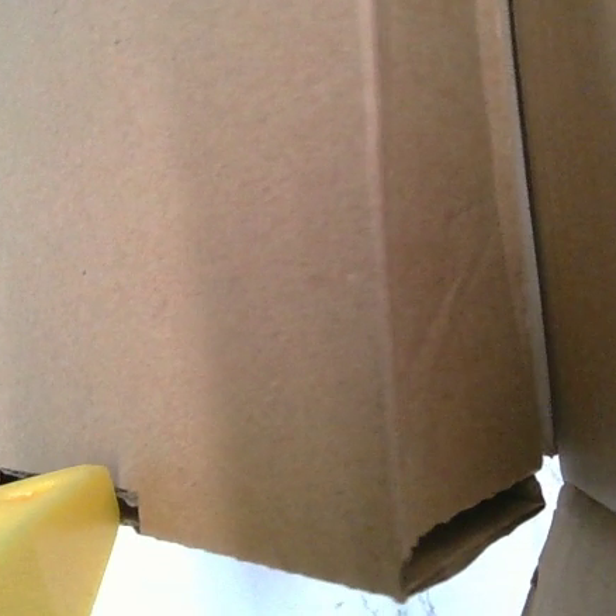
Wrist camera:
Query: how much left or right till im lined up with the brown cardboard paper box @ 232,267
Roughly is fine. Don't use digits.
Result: left eighteen millimetres
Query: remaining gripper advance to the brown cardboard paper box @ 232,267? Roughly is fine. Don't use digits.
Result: eight millimetres
